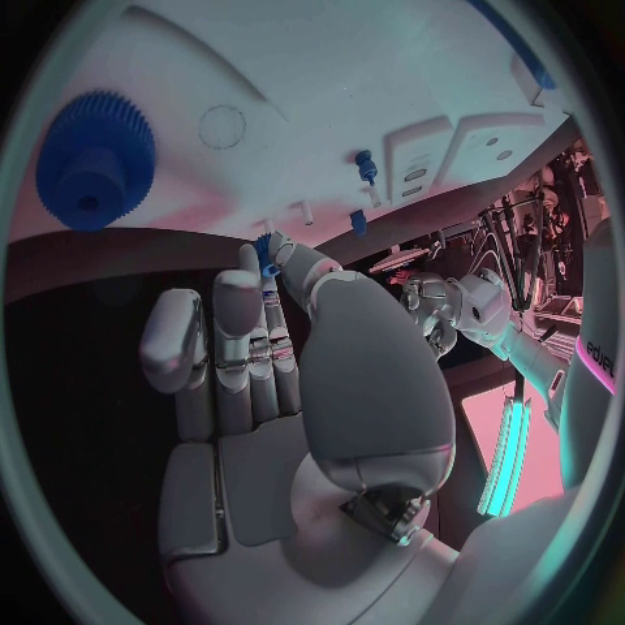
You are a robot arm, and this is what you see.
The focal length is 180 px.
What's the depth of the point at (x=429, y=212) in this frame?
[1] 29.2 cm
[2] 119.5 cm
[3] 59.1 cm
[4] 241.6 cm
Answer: 1
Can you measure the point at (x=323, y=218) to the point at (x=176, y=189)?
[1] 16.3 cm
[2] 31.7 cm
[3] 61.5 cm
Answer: 1
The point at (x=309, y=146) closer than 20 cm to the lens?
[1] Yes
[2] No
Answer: 1
